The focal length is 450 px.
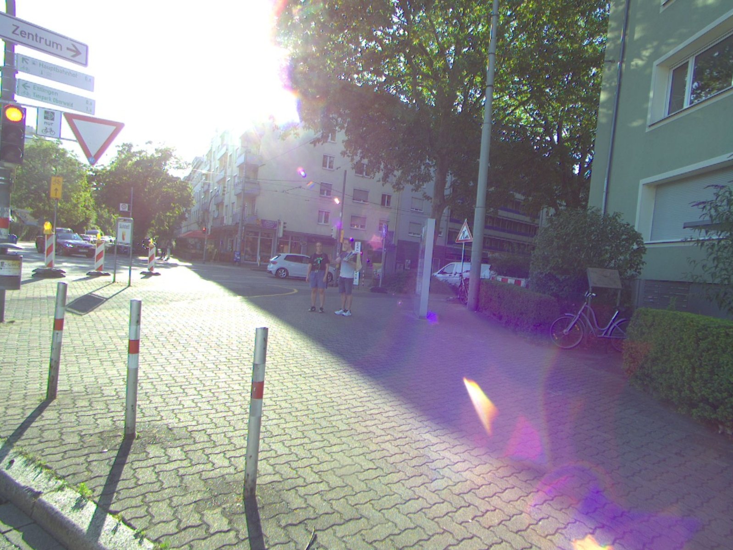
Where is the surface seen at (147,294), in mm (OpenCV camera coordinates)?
(-5483, 472, 11578)

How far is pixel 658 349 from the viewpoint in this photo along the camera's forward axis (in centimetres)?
512

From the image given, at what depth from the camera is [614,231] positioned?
31.1 feet

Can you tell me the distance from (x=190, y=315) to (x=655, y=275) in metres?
10.5

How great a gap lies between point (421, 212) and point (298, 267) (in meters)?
29.7

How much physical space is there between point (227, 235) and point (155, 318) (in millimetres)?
42748

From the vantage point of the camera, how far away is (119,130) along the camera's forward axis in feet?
24.2

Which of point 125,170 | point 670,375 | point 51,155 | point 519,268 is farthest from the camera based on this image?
point 51,155

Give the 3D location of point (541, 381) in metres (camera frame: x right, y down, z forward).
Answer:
(2.37, 1.39, 6.01)

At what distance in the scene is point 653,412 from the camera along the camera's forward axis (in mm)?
4898

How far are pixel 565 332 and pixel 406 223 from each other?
1709 inches

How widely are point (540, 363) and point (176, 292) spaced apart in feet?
32.6

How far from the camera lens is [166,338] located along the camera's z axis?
6.71 m

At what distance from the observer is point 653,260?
10.7m

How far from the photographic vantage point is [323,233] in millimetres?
46717

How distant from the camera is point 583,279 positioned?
952 cm

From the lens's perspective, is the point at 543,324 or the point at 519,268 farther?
the point at 519,268

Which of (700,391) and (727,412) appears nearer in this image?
(727,412)

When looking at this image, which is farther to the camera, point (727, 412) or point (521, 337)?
point (521, 337)

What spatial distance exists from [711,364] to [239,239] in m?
39.3

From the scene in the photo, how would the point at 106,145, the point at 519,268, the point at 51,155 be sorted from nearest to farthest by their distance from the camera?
the point at 106,145 < the point at 519,268 < the point at 51,155

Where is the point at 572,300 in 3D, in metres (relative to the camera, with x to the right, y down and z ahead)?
(3.91, 0.46, 8.42)

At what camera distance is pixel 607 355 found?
810 centimetres
